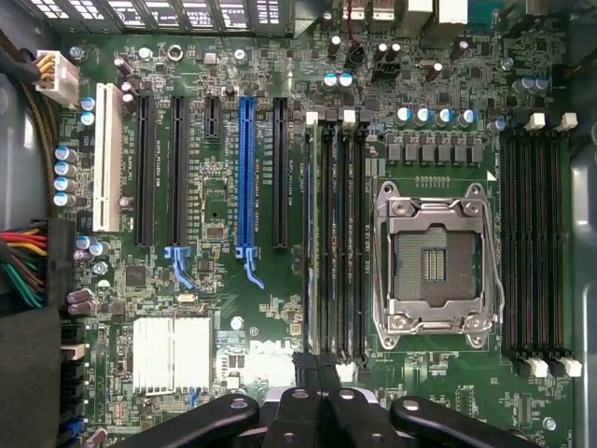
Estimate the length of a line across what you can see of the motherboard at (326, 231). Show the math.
Physical size ≈ 30.7 cm
Edge pixels: (78, 234), (569, 229)
Apparent size = √((569 − 78)² + (234 − 229)²) = 491 px
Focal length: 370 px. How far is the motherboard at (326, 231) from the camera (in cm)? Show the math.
Depth = focal length × physical size ÷ apparent size = 370 × 30.7 ÷ 491 = 23.1 cm
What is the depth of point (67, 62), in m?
0.211
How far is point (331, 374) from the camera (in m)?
0.122
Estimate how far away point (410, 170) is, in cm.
23.0
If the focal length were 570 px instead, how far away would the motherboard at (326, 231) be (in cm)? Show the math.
Depth = focal length × physical size ÷ apparent size = 570 × 30.7 ÷ 491 = 35.6 cm
